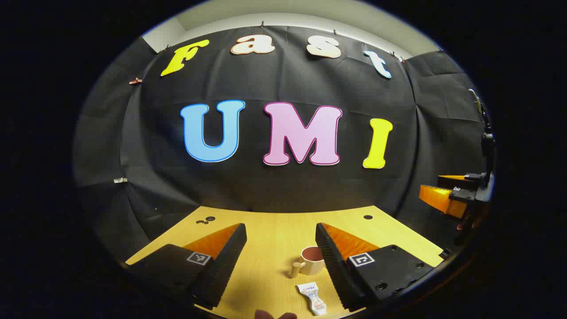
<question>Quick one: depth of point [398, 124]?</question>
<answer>59.6 centimeters</answer>
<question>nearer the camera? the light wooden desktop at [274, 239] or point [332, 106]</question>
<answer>The light wooden desktop at [274, 239]</answer>
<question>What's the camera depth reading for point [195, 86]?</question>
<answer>49.3 centimeters</answer>
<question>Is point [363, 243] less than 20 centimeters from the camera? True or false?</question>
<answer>True</answer>
